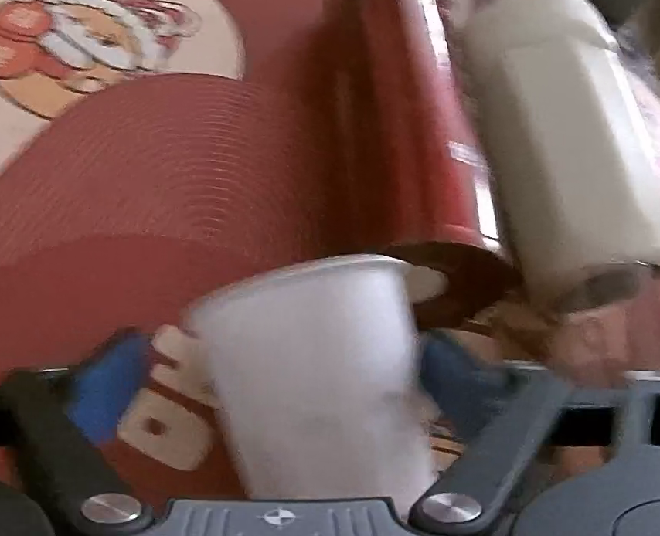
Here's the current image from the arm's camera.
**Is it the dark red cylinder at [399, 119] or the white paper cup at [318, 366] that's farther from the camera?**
It would be the dark red cylinder.

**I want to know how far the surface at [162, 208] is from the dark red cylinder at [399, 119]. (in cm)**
It's about 9.1 cm.

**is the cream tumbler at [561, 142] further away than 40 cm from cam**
No

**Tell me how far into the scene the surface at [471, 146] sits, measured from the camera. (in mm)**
The camera is 197 mm from the surface at [471, 146].

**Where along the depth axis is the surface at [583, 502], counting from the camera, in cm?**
About 6.3 cm from the camera.

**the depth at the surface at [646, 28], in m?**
Roughly 1.622 m from the viewpoint.

